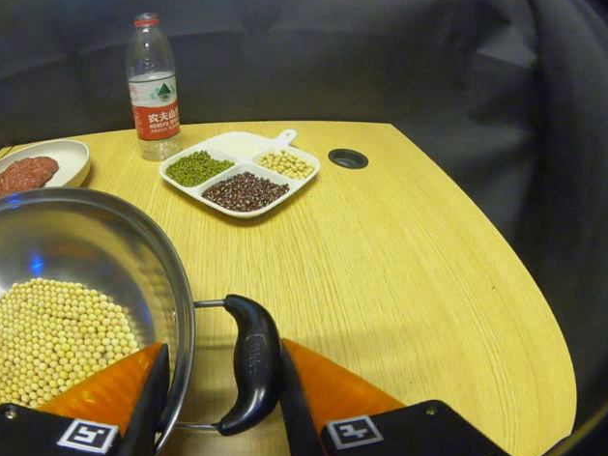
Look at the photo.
For this image, determine the depth of the pot at <30, 253>. Measure in centimetres.
approx. 17.6 centimetres
Taking depth into account, what's the distance between pixel <387, 43> and the pot at <30, 253>? Measure in centimetres.
approx. 57.4 centimetres
How far into the scene is pixel <212, 107>, counting from the camera? Measure in centimetres.
approx. 45.6 centimetres
Estimate how far from the lens pixel <63, 429> is. Measure in centimetres.
approx. 4.8 centimetres
Relative to the camera, is pixel <379, 318> nearer than pixel <451, 118>? Return a boolean.
true
